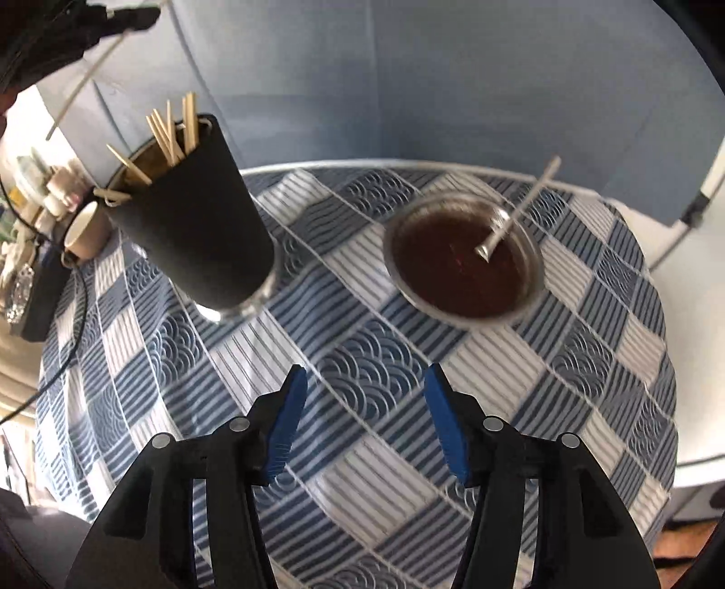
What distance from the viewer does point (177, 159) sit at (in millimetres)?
172

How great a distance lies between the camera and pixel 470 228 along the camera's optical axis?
0.261 m

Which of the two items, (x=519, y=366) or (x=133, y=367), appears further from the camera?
(x=133, y=367)

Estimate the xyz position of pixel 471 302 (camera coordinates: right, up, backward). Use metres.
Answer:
(0.094, 0.000, -0.228)

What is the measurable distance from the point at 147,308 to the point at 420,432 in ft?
1.094

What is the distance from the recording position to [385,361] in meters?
0.229

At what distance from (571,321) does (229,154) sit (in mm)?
343

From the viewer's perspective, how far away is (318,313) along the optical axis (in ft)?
0.828

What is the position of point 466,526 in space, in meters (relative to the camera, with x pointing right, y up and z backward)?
(0.084, -0.181, -0.158)

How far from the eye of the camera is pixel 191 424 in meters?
0.209

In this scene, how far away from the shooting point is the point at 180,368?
23.5 cm

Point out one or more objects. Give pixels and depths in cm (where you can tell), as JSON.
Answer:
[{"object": "cup", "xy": [199, 226], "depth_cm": 16.3}, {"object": "chopstick", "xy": [79, 88]}, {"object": "round table", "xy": [589, 362], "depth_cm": 20.7}, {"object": "cream mug", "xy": [84, 231]}, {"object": "white spoon", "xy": [517, 212], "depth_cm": 23.5}]

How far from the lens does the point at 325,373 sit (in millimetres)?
227

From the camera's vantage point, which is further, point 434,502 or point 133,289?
point 133,289

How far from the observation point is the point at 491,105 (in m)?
0.230

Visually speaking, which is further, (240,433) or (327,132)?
(327,132)

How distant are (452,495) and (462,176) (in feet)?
1.159

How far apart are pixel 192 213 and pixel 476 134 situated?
312 millimetres
